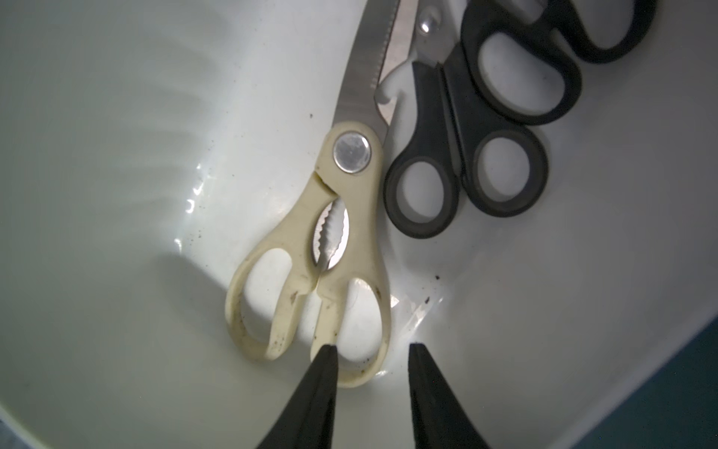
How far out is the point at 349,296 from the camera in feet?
0.421

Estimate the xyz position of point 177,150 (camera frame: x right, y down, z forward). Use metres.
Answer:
(-0.079, -0.029, 0.109)

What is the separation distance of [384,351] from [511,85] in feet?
0.403

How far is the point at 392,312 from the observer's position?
0.426ft

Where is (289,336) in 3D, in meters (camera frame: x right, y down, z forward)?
(-0.036, 0.054, 0.129)

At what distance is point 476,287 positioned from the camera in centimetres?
11.8

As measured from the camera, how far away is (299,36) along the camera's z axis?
0.100 m

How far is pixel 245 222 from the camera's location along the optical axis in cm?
12.2

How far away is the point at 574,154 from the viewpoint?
102 mm

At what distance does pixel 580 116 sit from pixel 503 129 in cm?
3.0

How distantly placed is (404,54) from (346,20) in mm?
26

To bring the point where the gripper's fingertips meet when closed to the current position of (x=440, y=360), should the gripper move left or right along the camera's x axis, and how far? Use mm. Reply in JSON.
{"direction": "right", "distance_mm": 33}

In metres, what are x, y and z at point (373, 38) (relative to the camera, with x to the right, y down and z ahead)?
(0.005, -0.066, 0.097)

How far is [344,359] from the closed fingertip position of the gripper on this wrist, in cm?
4.7

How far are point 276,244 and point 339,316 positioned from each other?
0.045 m

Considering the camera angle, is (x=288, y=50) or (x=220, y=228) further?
(x=220, y=228)

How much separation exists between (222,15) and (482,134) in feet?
0.365

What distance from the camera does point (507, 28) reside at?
9.2 centimetres

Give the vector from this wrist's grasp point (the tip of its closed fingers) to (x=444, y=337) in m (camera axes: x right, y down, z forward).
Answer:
(0.036, 0.001, 0.027)

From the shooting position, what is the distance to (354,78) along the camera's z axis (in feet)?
0.330

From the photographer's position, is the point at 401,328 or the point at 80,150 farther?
the point at 401,328

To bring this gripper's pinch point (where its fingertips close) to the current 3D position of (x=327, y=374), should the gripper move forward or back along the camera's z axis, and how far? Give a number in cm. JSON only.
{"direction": "back", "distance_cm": 1.8}

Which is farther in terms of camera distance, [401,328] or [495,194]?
[401,328]

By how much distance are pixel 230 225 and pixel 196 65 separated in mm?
64

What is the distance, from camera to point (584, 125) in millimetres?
99
